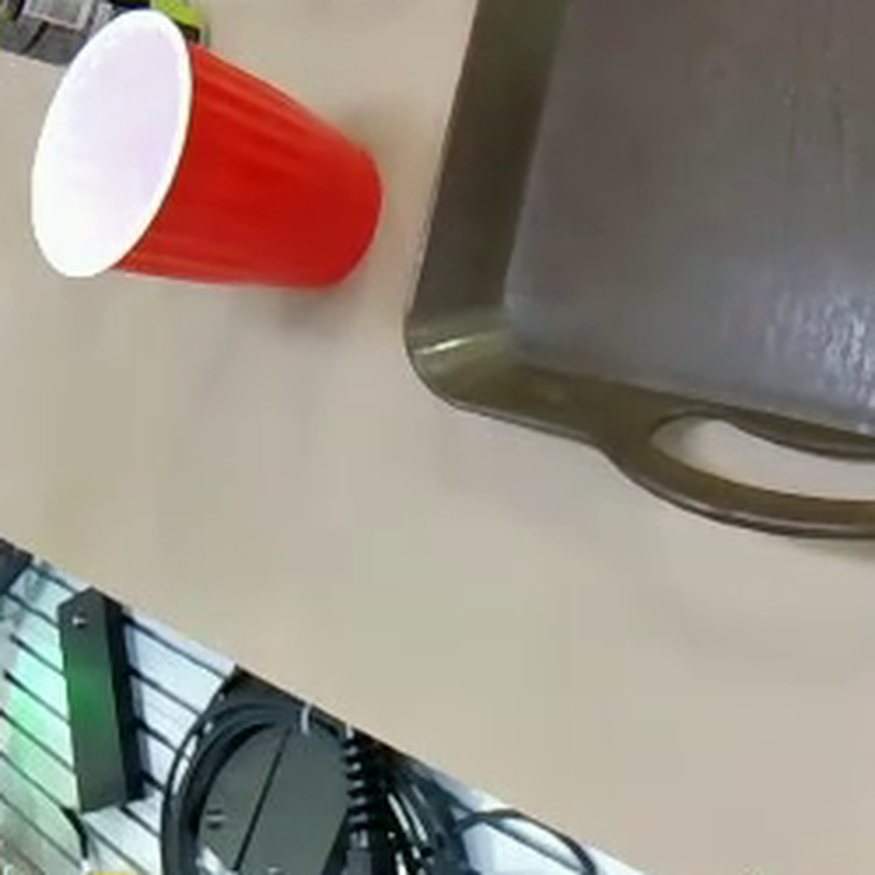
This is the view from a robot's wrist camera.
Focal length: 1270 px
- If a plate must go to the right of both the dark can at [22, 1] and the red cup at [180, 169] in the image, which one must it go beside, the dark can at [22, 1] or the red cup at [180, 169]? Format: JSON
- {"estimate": "the red cup"}
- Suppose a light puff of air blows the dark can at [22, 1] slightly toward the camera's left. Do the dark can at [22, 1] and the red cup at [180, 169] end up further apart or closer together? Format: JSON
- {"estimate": "further apart"}
